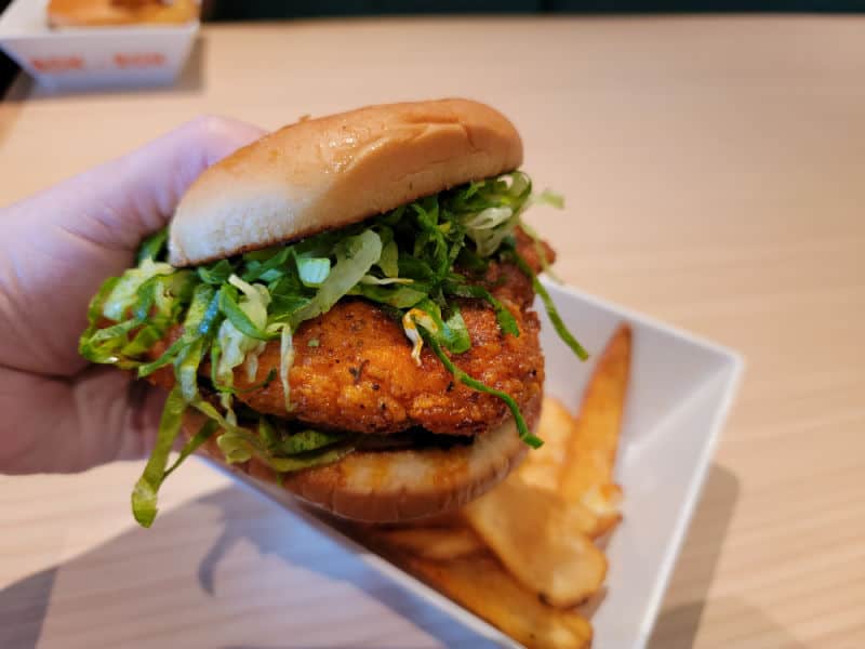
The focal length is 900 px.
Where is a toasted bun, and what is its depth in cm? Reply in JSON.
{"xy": [337, 174], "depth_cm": 24.4}
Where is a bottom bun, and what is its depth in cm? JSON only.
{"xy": [396, 474], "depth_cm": 26.2}
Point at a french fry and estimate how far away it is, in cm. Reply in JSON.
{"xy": [600, 433], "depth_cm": 32.6}
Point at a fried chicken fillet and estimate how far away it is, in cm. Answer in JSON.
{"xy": [386, 370], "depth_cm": 25.3}
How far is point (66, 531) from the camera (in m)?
0.316
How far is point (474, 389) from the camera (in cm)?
25.3
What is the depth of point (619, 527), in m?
0.318
